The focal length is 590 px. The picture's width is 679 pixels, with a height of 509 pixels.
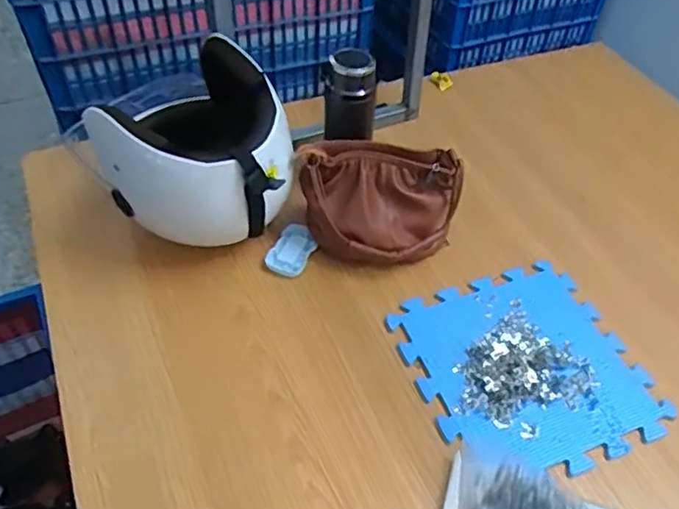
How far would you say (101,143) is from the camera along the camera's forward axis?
0.696 m

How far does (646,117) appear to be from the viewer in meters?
1.057

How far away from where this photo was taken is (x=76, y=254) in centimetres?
77.9

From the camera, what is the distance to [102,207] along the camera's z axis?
0.811 metres

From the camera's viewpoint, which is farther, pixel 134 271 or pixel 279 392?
pixel 134 271

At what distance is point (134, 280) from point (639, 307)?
0.753 meters

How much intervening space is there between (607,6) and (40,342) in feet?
5.637

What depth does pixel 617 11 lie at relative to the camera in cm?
168.4

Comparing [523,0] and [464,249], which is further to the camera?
[523,0]

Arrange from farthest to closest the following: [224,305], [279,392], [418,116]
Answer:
[418,116] → [224,305] → [279,392]

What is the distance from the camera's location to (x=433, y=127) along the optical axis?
1050 millimetres

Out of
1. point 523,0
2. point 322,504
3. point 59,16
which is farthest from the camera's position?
point 523,0

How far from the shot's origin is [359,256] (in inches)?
31.84

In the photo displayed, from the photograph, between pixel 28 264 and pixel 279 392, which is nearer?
pixel 279 392

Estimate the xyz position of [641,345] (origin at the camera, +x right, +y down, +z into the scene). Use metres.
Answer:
(0.474, 0.143, 0.887)

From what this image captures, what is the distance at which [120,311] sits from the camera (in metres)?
0.751

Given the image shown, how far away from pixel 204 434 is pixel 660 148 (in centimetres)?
90.2

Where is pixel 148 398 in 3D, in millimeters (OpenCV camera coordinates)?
(-215, 164, 688)

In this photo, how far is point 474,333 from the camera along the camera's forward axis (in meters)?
0.758

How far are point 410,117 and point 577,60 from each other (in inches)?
15.59

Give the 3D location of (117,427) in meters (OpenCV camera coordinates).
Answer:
(-0.241, 0.189, 0.663)

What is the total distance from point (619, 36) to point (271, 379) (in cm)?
158.8

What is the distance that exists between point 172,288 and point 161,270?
0.111 ft
